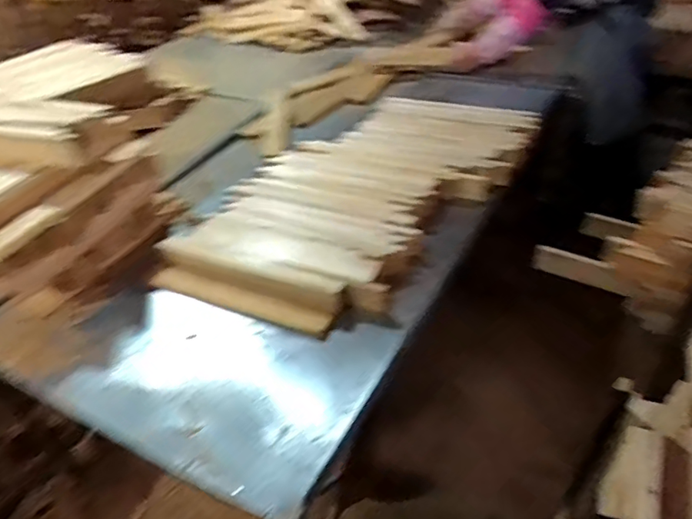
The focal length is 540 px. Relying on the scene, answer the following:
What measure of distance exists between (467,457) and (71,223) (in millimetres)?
1218

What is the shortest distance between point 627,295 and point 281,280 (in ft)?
2.875

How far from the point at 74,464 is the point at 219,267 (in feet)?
2.707

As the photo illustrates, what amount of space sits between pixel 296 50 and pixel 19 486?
1.997 m

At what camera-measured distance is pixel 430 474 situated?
1.604 m

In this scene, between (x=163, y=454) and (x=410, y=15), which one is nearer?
(x=163, y=454)

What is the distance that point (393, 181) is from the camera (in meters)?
1.492

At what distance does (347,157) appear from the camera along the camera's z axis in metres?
1.579

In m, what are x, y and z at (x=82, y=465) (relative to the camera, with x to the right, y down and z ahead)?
(-0.787, 0.616, 1.585)

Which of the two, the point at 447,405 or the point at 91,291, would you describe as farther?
the point at 447,405

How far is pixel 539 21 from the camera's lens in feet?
7.042

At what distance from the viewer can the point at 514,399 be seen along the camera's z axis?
176.1cm

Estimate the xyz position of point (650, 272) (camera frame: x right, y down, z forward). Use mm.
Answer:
(732, 33, 1313)

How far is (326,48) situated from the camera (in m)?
2.500

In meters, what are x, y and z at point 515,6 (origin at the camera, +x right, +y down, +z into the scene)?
(0.686, -1.020, 2.271)

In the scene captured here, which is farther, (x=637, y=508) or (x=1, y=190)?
(x=1, y=190)

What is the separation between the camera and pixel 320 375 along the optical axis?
1.114 meters

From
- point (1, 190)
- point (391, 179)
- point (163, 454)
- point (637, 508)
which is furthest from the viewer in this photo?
point (391, 179)

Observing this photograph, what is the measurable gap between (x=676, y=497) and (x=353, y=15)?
230.4 cm

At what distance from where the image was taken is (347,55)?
2.431 metres

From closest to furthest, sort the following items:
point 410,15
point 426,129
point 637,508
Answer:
point 637,508 < point 426,129 < point 410,15

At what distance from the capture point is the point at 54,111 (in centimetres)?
131.2

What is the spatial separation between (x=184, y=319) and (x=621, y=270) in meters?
1.067
